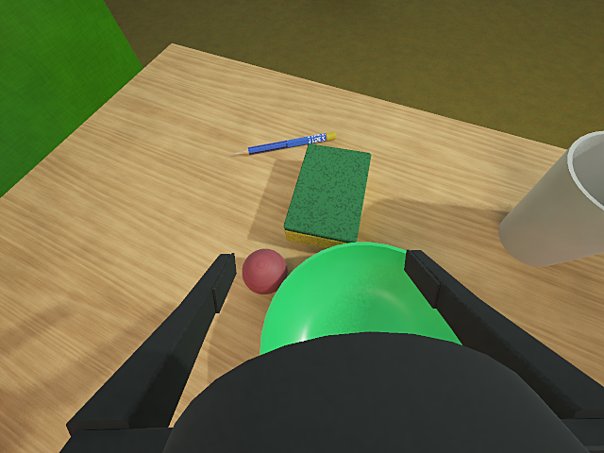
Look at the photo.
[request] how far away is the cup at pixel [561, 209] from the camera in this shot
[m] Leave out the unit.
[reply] 0.204
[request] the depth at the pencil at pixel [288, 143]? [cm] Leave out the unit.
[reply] 34.3
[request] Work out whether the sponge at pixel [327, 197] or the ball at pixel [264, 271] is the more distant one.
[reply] sponge
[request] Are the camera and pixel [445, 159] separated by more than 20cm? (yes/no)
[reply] Yes.
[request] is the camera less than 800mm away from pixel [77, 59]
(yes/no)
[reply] Yes.
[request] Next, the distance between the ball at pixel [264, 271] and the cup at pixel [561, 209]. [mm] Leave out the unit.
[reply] 235
